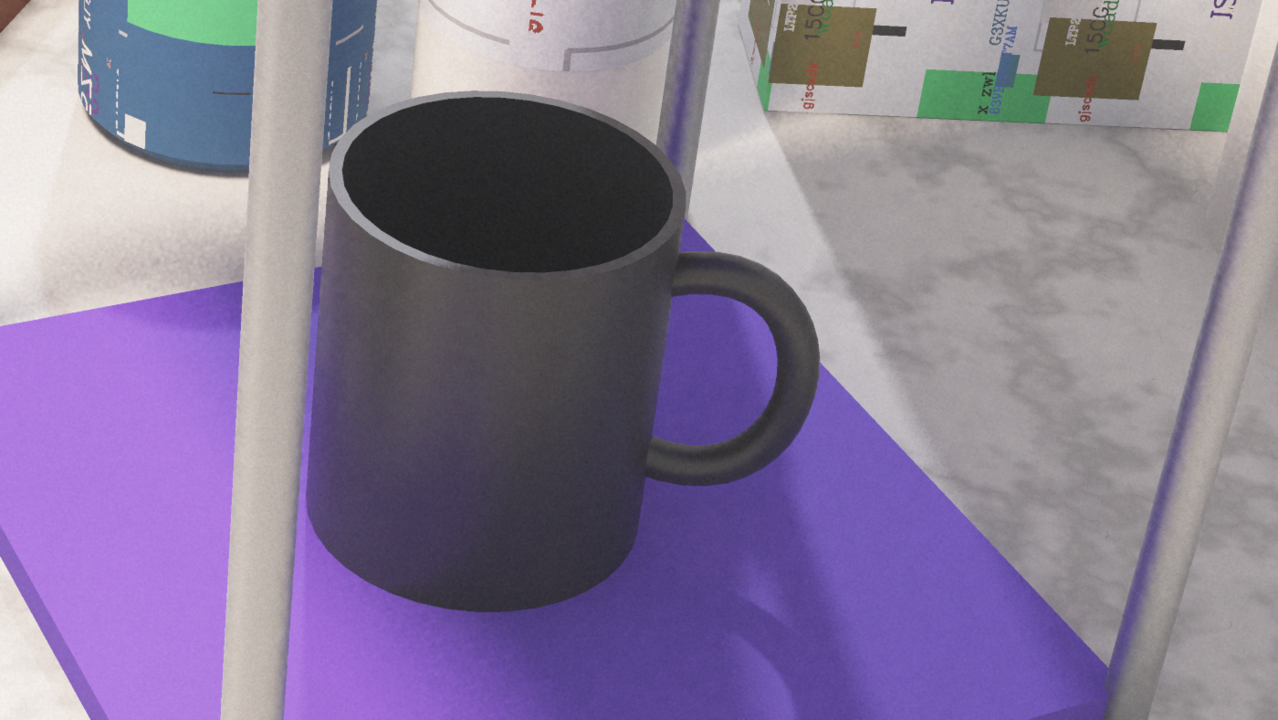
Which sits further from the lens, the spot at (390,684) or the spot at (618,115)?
spot at (618,115)
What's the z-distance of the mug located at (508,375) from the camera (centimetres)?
66.4
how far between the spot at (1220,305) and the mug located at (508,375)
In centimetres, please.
15.5
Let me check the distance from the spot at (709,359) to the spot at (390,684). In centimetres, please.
16.1
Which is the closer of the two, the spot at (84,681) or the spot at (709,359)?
spot at (84,681)
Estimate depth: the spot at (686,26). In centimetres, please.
82.5
